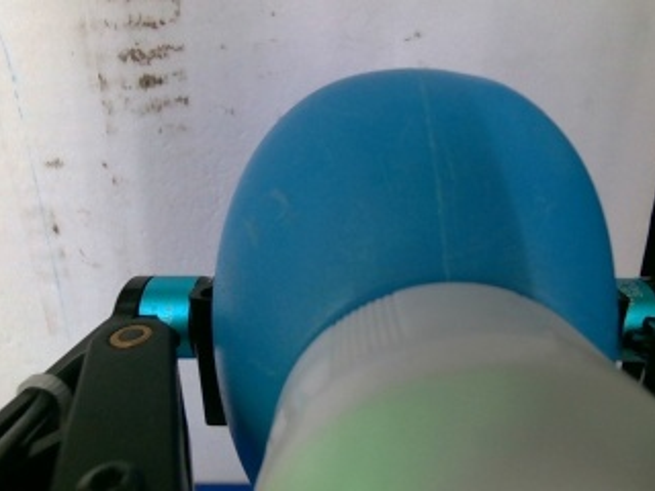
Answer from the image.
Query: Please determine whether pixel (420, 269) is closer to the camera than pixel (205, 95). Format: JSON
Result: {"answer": true}
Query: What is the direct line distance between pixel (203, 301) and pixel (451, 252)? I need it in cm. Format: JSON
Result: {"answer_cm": 5.9}
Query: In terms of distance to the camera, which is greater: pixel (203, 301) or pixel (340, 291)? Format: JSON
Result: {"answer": "pixel (203, 301)"}
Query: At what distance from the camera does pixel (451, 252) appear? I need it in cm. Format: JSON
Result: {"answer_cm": 8.0}
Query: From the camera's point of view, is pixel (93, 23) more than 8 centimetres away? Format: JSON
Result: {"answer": true}
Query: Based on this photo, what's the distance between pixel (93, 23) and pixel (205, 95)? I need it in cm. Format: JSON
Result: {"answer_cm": 5.4}
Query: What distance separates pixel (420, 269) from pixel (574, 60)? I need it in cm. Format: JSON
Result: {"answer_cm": 17.2}
